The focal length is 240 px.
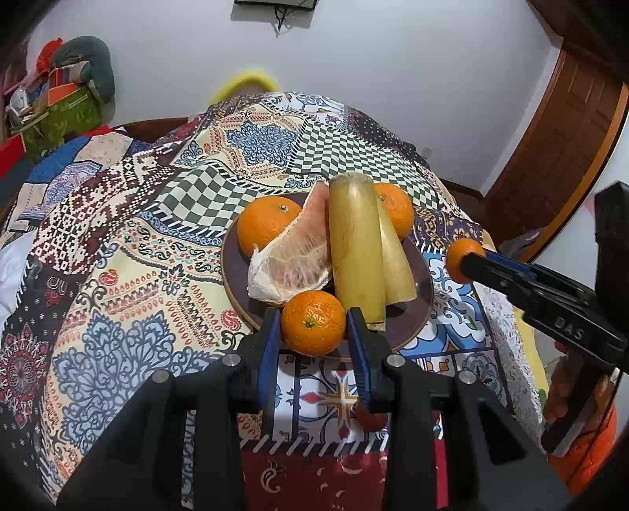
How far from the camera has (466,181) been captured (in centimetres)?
181.3

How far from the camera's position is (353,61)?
100.8cm

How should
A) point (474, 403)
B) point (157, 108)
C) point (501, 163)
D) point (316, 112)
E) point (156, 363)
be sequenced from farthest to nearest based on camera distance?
point (501, 163) > point (157, 108) > point (316, 112) > point (156, 363) > point (474, 403)

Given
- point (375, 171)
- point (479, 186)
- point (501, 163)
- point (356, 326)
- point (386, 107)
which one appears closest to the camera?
point (356, 326)

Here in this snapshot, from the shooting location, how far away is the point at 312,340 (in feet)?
0.35

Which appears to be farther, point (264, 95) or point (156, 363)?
point (264, 95)

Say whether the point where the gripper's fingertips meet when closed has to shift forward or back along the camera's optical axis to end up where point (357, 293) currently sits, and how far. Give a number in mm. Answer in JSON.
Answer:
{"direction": "forward", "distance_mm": 22}

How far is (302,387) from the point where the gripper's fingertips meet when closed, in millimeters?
56

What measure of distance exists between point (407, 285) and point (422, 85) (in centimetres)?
155.2

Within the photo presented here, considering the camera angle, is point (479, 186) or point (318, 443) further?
point (479, 186)

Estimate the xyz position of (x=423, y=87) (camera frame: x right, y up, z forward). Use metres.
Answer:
(0.678, 1.044, 1.136)

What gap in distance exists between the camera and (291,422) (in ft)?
0.41

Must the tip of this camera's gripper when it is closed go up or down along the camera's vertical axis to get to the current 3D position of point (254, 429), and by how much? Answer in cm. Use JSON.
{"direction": "down", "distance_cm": 7.2}

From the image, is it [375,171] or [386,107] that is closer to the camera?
[375,171]

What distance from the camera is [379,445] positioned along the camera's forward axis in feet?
0.39

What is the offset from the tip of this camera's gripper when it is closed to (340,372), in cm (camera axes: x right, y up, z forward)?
(1.8, -5.0, 2.9)

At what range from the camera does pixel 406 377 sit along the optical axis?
2.61 inches

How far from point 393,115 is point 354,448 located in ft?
5.36

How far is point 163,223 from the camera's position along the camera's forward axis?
0.639 ft

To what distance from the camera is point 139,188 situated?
0.708ft

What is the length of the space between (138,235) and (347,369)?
0.20 m

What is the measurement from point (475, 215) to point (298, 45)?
1.82 metres

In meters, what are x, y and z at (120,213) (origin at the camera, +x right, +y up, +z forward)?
(-0.206, 0.043, 0.192)

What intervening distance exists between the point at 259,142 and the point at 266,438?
0.40m

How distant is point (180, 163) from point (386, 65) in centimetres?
135.0

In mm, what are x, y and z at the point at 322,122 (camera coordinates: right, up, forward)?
(16, 279, 458)

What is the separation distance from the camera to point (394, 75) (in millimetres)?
1083
